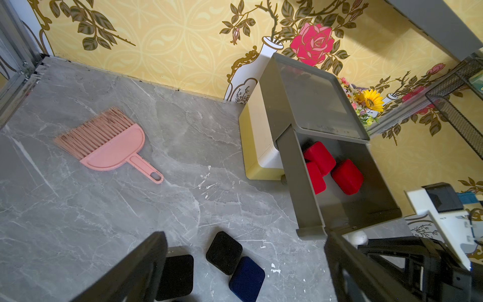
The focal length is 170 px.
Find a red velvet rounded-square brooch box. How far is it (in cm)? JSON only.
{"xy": [348, 176], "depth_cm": 33.4}
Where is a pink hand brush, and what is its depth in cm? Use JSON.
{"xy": [104, 143], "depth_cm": 34.3}
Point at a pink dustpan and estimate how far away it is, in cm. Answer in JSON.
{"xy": [118, 152], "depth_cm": 34.5}
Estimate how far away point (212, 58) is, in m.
0.456
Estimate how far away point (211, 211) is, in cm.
36.9
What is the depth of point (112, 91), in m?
0.410
